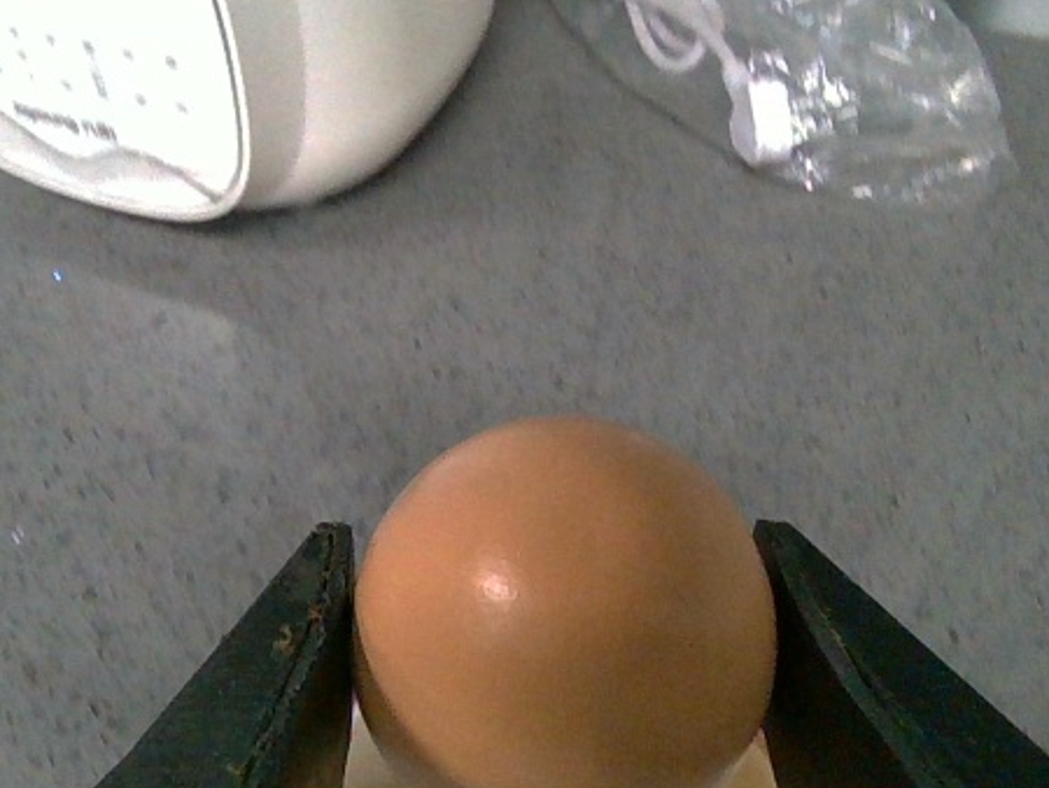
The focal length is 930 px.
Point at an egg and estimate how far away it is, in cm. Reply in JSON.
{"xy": [565, 614], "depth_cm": 7.9}
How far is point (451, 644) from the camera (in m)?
0.08
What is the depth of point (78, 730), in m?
0.24
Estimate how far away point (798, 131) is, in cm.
36.7
